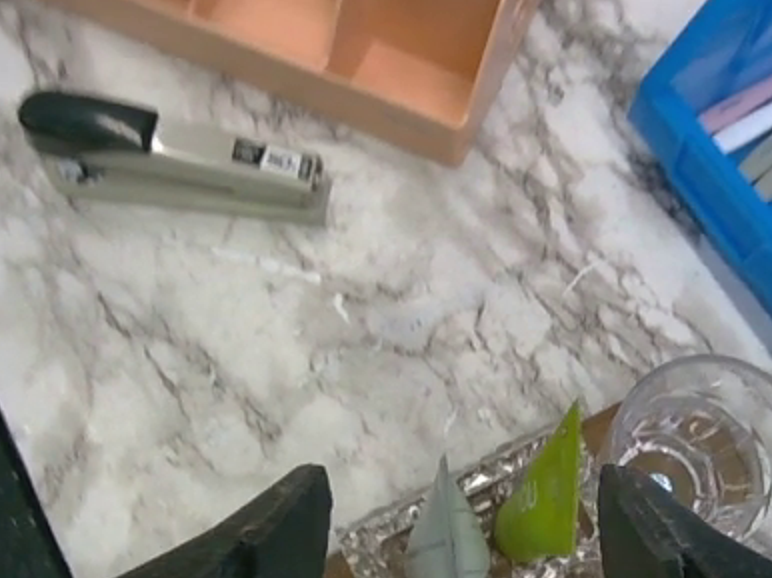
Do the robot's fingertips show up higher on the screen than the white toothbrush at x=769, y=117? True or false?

false

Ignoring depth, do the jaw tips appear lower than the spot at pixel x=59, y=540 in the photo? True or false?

false

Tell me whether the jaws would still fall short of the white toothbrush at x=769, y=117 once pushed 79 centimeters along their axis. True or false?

false

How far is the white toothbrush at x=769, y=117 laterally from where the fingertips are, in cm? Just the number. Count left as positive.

-17.5

